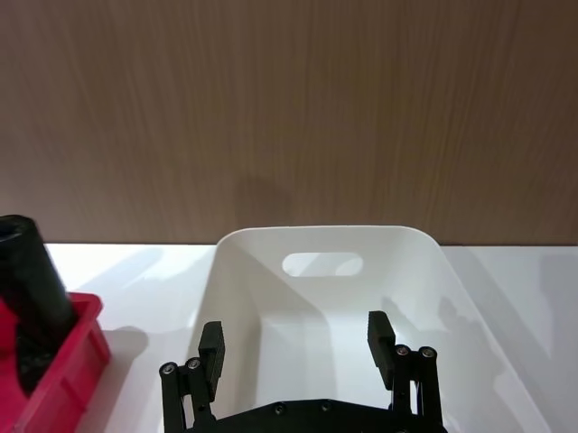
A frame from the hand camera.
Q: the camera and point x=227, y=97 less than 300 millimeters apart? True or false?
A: false
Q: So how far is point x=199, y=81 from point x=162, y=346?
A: Somewhere around 287 millimeters.
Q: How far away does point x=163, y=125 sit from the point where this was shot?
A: The depth is 417 millimeters.
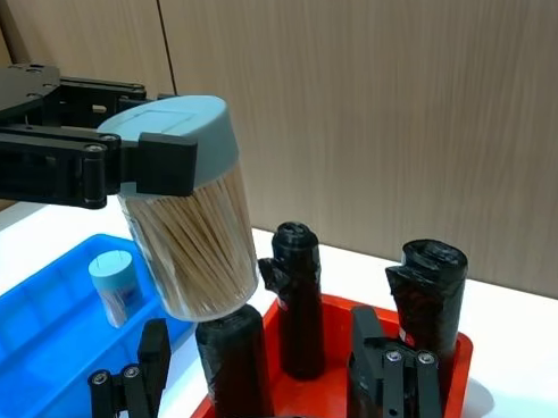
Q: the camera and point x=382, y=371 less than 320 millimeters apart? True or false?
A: true
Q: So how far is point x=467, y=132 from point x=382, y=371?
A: Somewhere around 406 millimeters.
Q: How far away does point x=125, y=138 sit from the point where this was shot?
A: The depth is 147 millimeters.
